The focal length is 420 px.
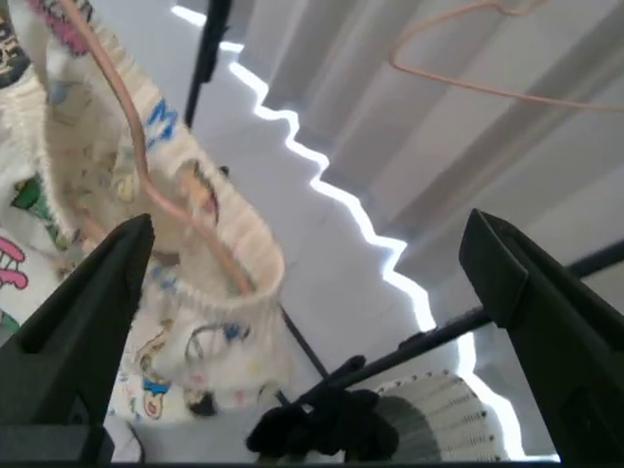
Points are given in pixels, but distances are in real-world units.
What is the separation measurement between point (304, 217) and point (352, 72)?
47.9 centimetres

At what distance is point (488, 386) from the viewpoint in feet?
4.41

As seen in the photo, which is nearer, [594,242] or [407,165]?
[594,242]

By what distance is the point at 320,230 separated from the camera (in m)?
1.40

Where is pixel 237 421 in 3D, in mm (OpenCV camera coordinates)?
(-185, 461, 1026)

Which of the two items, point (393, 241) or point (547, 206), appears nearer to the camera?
point (547, 206)

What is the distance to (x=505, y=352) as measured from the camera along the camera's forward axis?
1360mm

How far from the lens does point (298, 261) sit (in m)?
1.31

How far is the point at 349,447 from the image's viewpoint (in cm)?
61.8

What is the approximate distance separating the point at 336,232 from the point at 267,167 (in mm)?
323

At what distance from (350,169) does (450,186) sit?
0.36 metres

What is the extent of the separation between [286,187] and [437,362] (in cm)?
72.7

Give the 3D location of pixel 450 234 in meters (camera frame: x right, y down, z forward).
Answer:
(0.404, 0.001, 1.291)

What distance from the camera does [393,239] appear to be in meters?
1.47

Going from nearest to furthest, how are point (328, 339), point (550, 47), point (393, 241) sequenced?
point (550, 47), point (328, 339), point (393, 241)

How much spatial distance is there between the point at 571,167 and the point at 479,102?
10.33 inches

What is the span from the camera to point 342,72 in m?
1.35

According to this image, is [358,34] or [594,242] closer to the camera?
[594,242]

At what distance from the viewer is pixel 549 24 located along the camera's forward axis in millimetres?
921

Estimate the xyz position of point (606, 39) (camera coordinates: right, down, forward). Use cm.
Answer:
(56.8, -37.7, 86.6)

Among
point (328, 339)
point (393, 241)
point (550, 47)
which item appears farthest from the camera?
point (393, 241)

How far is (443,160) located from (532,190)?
0.24 m

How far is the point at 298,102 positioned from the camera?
1.56m
